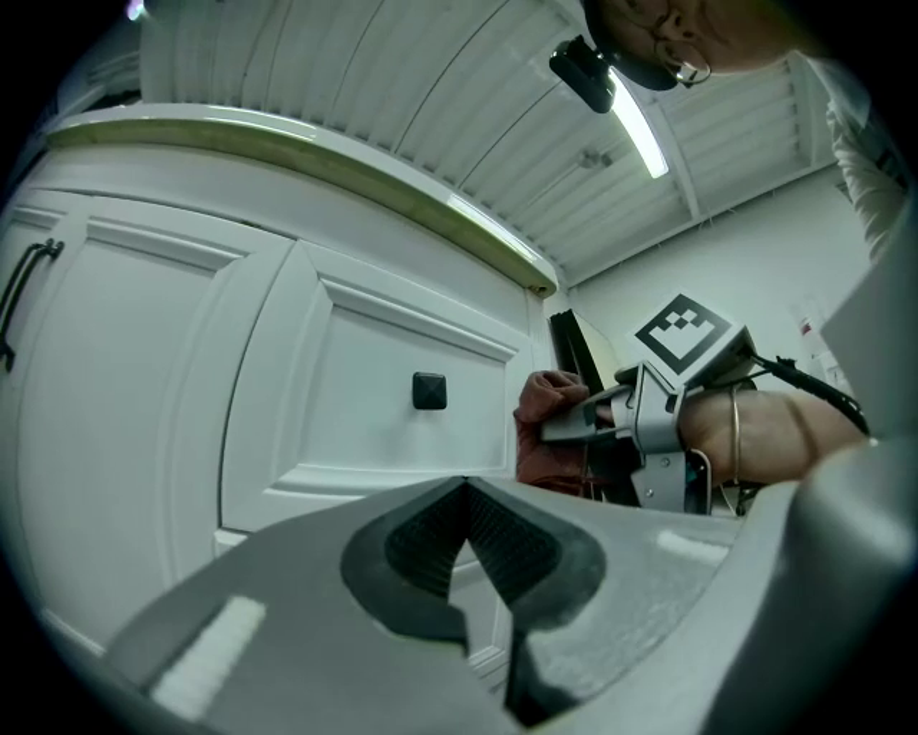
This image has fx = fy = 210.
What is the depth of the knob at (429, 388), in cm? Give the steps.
Physical span ≈ 3.0 cm
Opposite edges: (429, 373), (429, 409)
Span in the image = 409 − 373 = 36 px
Distance from the camera = focal length × physical span ÷ span in the image = 210 × 3.0 ÷ 36 = 17.5 cm
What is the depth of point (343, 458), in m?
0.139
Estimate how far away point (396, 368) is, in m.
0.181
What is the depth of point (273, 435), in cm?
11.2
